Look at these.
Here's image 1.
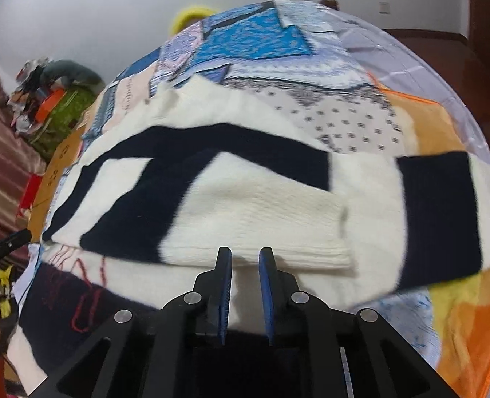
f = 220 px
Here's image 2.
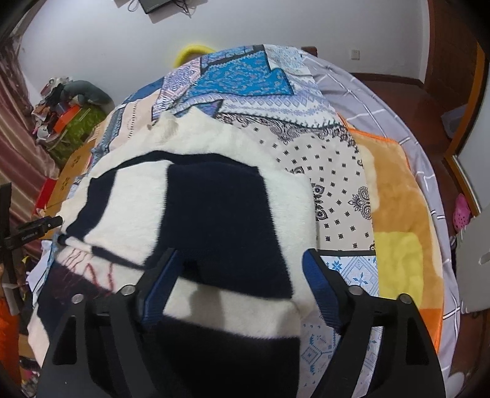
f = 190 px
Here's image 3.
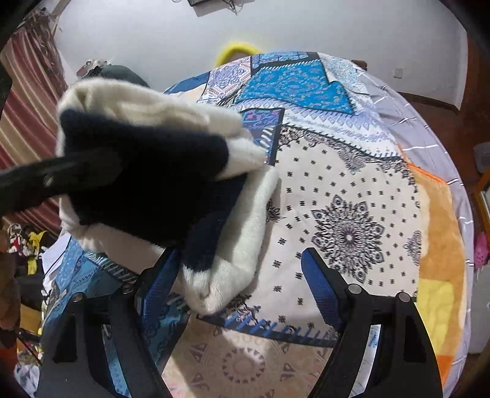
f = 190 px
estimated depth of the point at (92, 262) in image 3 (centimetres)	18.6
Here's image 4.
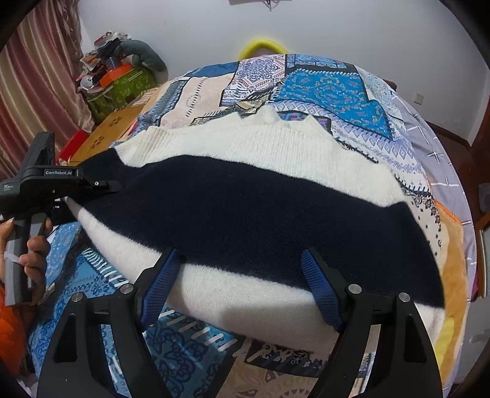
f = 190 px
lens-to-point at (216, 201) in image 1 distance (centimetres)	15.7
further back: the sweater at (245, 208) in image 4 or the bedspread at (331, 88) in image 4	bedspread
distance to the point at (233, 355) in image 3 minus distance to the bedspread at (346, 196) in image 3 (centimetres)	-11.1
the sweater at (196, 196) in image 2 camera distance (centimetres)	16.9
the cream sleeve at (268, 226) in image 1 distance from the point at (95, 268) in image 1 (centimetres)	14.1
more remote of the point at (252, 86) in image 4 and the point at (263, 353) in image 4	point at (252, 86) in image 4
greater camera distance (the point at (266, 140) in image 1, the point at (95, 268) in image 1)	point at (266, 140) in image 1
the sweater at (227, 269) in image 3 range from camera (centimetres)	12.4
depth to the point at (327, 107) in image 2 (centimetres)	31.7
